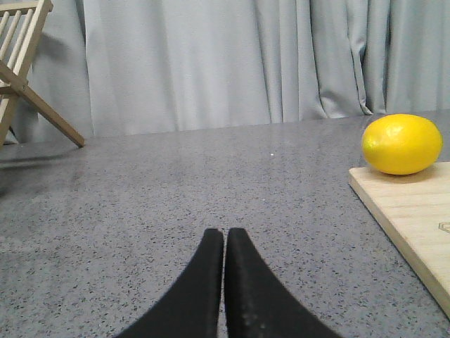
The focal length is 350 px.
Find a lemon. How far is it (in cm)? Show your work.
Position in the image: (401, 144)
Endpoints: (402, 114), (402, 174)
Apparent span = 174 − 114 = 60 px
Real span ≈ 6.2 cm
Depth = focal length × real span ÷ apparent span = 350 × 6.2 ÷ 60 = 36.2 cm
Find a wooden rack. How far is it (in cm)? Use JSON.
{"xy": [24, 64], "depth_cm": 53.2}
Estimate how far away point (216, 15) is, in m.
0.67
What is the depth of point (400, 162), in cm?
34.3
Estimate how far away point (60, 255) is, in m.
0.32
